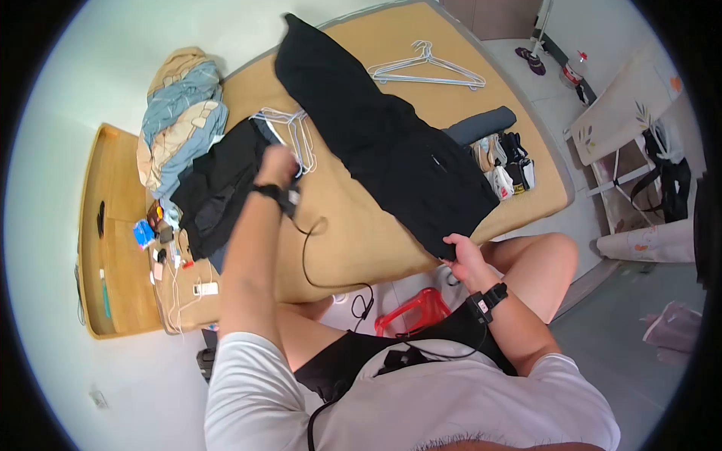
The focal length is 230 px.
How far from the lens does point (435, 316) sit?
68.8 centimetres

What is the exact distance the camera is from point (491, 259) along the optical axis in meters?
0.66

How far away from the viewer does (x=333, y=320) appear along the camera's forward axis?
1136mm

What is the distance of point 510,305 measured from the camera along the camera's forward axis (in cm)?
37.0

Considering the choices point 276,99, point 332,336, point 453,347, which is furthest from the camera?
point 276,99

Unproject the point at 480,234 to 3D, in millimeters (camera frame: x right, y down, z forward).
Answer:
(324, 22, 570)

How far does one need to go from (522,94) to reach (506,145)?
29.4 cm

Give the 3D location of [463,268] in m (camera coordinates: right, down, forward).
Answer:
(0.220, 0.091, 0.458)

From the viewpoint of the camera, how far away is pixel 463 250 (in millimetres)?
467

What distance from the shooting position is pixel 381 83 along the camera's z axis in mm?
693

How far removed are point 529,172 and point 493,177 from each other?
0.13m

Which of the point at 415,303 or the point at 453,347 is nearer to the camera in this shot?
the point at 453,347

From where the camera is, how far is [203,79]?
71.9 cm

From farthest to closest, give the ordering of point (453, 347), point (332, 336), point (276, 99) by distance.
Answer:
point (276, 99) > point (332, 336) > point (453, 347)

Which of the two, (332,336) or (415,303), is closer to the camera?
(332,336)

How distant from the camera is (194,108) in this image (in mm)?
734

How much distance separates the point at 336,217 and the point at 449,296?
601 mm

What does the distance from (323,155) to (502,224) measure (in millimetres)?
573

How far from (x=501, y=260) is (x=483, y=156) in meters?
0.31

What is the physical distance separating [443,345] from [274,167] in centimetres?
52.5

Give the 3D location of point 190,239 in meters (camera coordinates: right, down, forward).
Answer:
(-0.705, 0.054, 0.773)

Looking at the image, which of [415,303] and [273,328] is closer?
[273,328]

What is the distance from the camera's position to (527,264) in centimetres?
45.9
